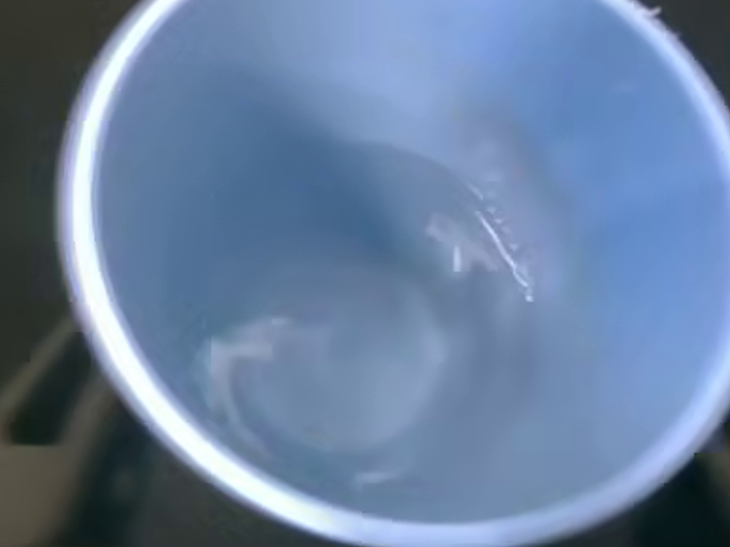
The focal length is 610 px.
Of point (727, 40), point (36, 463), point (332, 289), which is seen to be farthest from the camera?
point (727, 40)

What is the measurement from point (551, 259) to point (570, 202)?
12 millimetres

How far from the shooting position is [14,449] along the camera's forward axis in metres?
0.072

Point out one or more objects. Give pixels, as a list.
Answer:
- light blue tumbler [417,240]

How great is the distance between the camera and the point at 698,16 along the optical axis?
226 mm

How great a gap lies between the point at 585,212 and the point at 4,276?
0.481 feet

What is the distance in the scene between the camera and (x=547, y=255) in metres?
0.118

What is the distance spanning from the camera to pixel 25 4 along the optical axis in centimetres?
19.1

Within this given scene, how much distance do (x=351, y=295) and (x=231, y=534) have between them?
66 mm

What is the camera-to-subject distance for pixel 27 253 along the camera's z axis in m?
0.164

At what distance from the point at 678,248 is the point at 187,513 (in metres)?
0.122

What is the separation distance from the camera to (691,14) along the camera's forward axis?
226mm

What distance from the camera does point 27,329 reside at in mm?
157

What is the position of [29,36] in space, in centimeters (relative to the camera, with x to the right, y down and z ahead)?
(-10.6, -7.5, 18.7)

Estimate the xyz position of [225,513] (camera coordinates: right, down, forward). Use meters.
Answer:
(-0.035, 0.059, 0.148)

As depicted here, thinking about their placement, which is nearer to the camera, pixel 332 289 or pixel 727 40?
pixel 332 289

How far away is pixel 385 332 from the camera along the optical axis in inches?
5.57
